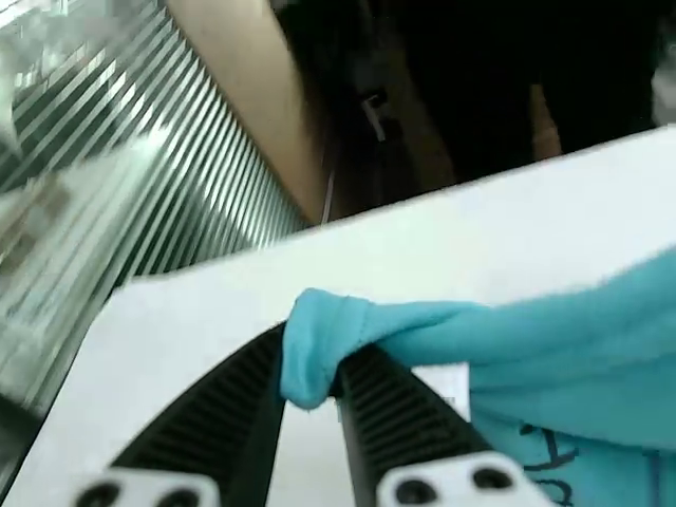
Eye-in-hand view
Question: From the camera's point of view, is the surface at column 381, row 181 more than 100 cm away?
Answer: Yes.

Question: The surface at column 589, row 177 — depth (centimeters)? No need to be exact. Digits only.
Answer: 44

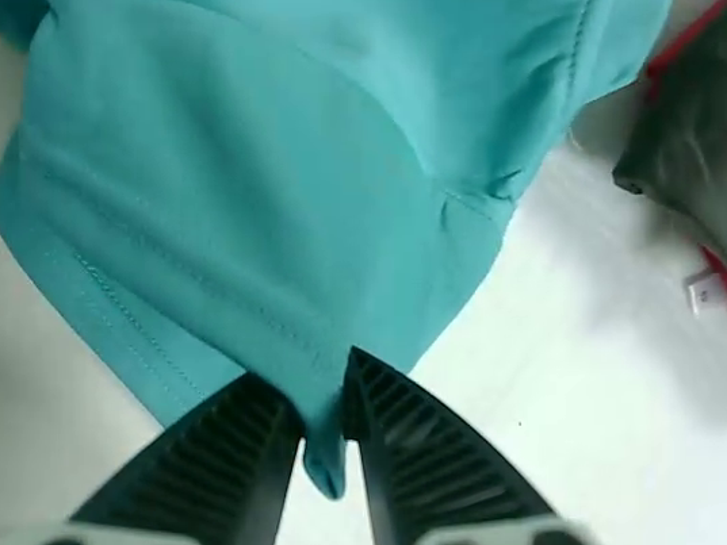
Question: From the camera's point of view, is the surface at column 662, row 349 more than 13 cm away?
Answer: Yes.

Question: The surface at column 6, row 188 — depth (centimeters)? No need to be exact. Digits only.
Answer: 18

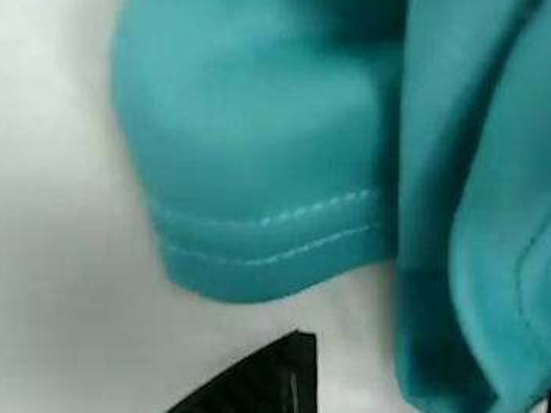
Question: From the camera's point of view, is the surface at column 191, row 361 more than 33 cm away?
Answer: No.

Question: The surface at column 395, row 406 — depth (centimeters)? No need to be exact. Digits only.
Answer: 15

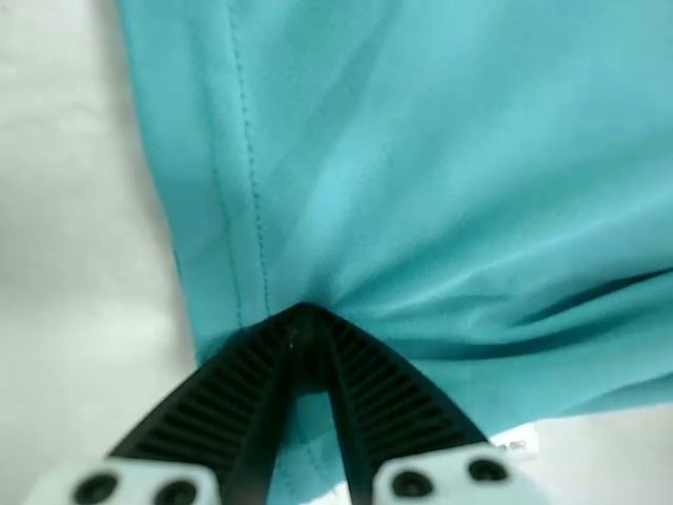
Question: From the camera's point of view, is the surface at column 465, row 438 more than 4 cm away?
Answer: Yes.

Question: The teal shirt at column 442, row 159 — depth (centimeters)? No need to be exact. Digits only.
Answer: 11

